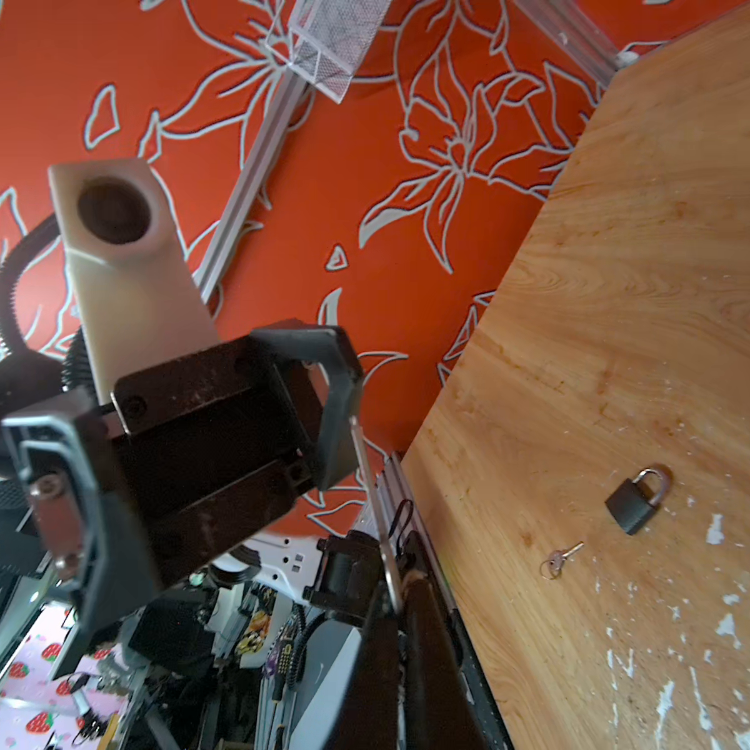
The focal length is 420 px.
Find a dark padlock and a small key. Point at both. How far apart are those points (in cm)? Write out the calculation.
Dark padlock: pixel (632, 506), depth ≈ 33.1 cm
Small key: pixel (552, 566), depth ≈ 38.5 cm
Gap across the image ≈ 8.1 cm
Depth gap = 38.5 − 33.1 = 5.4 cm
Straight-line distance = √(gap across the image² + depth gap²) = √(8.1² + 5.4²) = 9.7 cm
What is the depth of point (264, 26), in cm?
60.5
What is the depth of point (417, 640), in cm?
7.4
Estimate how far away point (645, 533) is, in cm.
32.5
